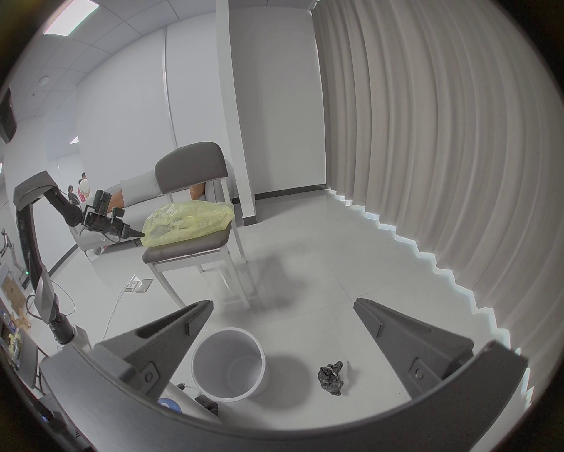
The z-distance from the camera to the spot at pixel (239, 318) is 0.7 m.
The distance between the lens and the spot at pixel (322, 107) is 1.7 m.
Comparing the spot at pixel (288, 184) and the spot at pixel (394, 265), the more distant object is the spot at pixel (288, 184).
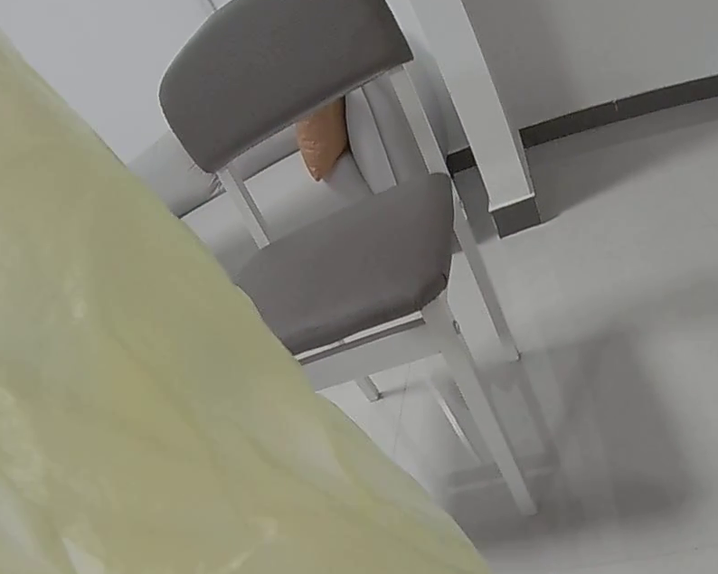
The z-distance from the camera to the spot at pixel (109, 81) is 2.1 m.
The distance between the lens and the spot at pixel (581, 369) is 0.8 m.
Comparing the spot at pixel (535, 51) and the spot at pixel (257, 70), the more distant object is the spot at pixel (535, 51).
